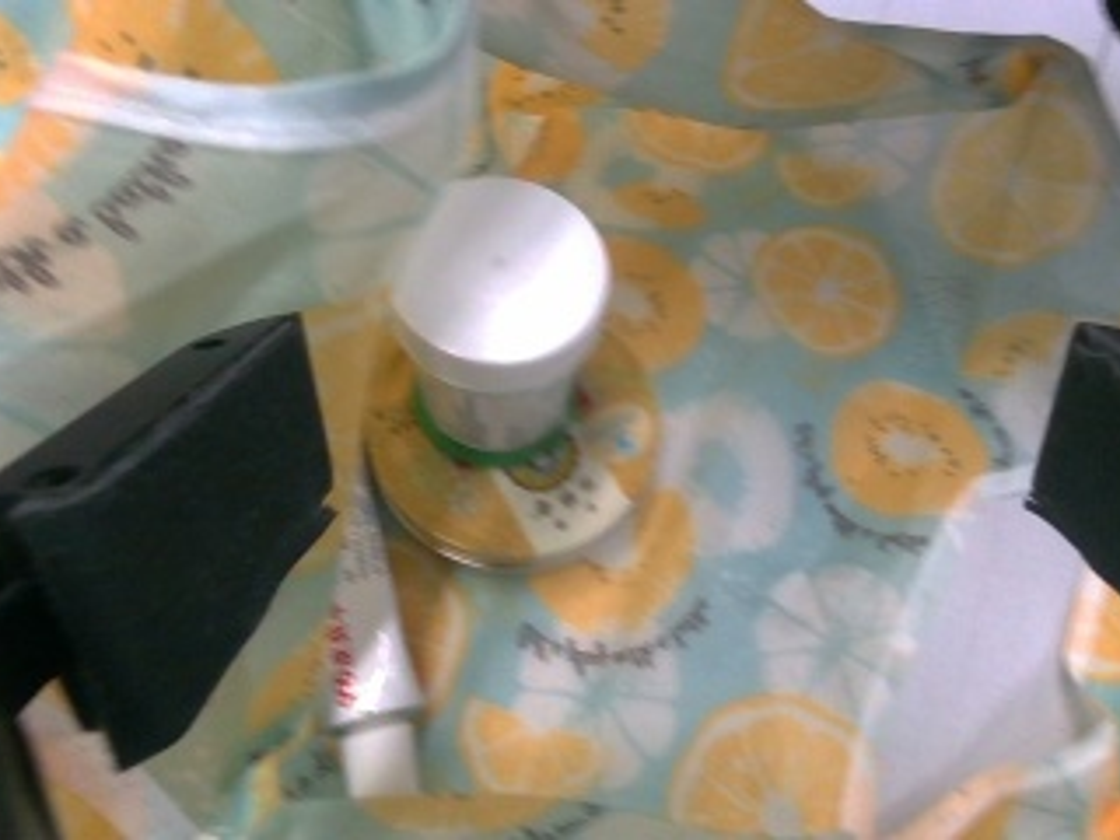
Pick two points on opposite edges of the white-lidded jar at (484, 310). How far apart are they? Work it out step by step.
Physical span ~ 3.5 cm
Edges: (401, 283), (590, 346)
Span in pixels = sqrt((590 - 401)**2 + (346 - 283)**2) = 199 px
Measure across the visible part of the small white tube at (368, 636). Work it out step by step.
Physical span ~ 1.5 cm
Edges: (329, 639), (402, 635)
Span in pixels = sqrt((402 - 329)**2 + (639 - 635)**2) = 73 px
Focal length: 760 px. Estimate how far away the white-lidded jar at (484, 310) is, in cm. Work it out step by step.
Depth = focal length * physical span / span in pixels = 760 * 3.5 / 199 = 13.4 cm
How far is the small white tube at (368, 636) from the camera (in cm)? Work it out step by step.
Depth = focal length * physical span / span in pixels = 760 * 1.5 / 73 = 15.6 cm
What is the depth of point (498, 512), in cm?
17.5
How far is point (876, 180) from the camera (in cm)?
25.6
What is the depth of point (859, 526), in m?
0.211
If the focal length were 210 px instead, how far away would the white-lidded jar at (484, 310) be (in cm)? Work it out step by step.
Depth = focal length * physical span / span in pixels = 210 * 3.5 / 199 = 3.7 cm
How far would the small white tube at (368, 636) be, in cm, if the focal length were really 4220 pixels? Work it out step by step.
Depth = focal length * physical span / span in pixels = 4220 * 1.5 / 73 = 86.7 cm
